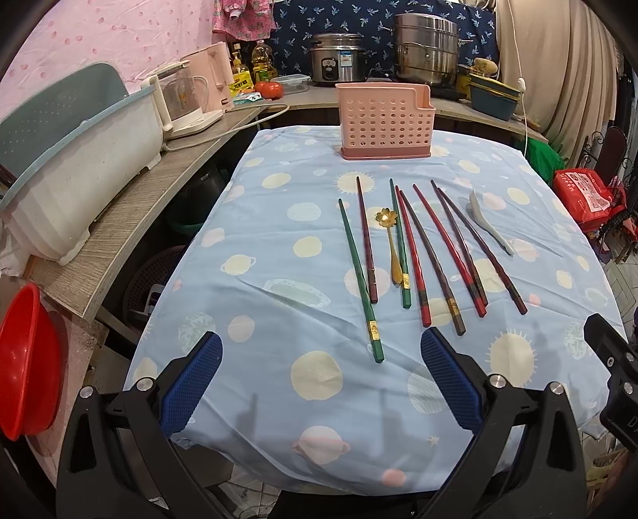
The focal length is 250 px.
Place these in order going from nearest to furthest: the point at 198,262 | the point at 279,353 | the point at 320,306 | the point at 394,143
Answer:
the point at 279,353, the point at 320,306, the point at 198,262, the point at 394,143

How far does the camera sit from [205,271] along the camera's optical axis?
294 millimetres

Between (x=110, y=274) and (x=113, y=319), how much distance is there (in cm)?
9.9

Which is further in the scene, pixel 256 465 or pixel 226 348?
pixel 226 348

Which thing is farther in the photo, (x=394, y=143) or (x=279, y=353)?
(x=394, y=143)

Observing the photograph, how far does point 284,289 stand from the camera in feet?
0.86

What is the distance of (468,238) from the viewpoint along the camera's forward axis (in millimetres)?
285

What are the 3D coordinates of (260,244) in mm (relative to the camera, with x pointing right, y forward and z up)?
(-77, 312, 18)

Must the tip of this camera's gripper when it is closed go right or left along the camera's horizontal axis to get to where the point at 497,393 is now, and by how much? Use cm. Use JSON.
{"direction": "right", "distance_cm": 5.8}

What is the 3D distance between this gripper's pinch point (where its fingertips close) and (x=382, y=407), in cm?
11.1

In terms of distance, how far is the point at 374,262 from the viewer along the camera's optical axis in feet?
0.91

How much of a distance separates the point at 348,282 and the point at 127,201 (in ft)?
1.35

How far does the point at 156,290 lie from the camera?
54.1cm

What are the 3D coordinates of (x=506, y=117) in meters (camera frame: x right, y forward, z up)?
(0.710, 0.608, 0.536)

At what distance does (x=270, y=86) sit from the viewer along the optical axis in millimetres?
750

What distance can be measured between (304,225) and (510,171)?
0.47 m

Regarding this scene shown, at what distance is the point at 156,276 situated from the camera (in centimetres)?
59.0

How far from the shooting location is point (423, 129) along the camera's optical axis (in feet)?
1.30

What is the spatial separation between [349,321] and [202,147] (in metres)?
0.46

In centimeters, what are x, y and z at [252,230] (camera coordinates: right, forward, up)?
(-9.3, 33.3, 3.9)

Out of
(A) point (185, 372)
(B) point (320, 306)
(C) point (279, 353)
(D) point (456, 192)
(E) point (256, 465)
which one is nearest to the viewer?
(A) point (185, 372)

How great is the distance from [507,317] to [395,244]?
16.3 centimetres

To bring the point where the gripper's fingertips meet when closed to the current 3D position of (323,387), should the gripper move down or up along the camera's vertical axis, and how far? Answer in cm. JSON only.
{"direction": "down", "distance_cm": 7.5}

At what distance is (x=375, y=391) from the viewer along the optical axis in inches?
7.17

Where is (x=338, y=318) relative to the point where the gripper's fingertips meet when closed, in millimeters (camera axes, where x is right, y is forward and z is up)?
(19, 102, -23)

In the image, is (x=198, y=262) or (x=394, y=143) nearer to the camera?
(x=198, y=262)

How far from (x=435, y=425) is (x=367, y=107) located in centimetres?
45.7
